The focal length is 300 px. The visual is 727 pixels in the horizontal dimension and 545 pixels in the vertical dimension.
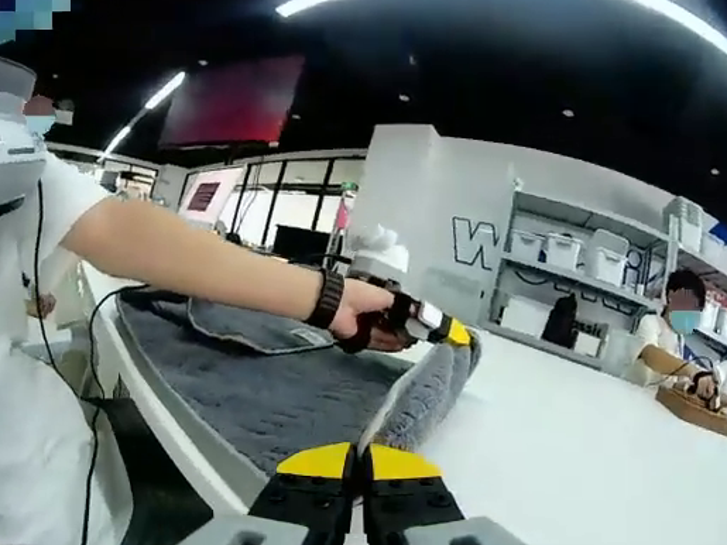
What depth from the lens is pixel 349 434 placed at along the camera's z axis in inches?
8.03

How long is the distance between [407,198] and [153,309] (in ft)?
9.440

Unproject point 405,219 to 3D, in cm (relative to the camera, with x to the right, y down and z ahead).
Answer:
(43.1, -54.3, 299.1)

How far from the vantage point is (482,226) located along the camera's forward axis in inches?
109.29

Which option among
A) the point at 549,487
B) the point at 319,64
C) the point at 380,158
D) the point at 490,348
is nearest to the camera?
the point at 549,487

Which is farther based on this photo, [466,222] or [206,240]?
[466,222]

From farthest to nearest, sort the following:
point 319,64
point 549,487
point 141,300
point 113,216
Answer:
point 319,64 → point 141,300 → point 113,216 → point 549,487

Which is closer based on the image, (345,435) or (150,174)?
(345,435)

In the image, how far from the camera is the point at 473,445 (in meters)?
0.228

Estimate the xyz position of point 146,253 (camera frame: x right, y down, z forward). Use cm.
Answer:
(-20.2, -2.5, 22.6)

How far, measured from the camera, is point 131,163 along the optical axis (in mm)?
5136

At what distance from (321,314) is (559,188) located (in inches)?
120.75

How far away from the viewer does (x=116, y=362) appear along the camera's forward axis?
0.224m

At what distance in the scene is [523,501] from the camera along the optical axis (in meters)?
0.147

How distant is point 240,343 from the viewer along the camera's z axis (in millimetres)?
330

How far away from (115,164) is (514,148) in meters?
7.727

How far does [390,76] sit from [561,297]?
257.3 centimetres

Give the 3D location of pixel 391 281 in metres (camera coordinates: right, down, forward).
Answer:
(0.034, 0.011, 0.356)

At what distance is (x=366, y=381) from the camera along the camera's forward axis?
1.064 ft

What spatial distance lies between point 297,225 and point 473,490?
464.4 centimetres

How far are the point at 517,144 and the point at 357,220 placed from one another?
1.976 metres

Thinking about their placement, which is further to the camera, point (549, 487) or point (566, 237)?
point (566, 237)

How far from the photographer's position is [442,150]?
3.026 meters
